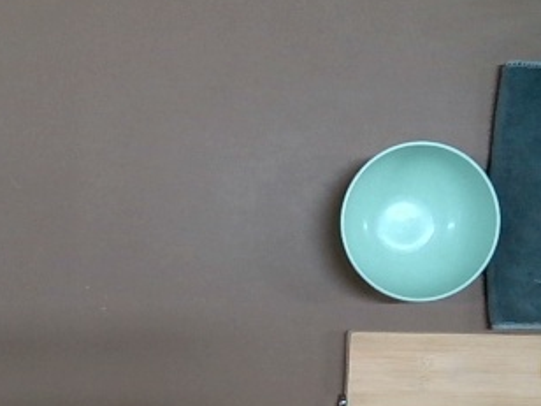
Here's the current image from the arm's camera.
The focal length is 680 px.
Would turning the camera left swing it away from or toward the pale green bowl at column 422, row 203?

away from

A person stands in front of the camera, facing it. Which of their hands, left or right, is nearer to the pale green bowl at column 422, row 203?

left

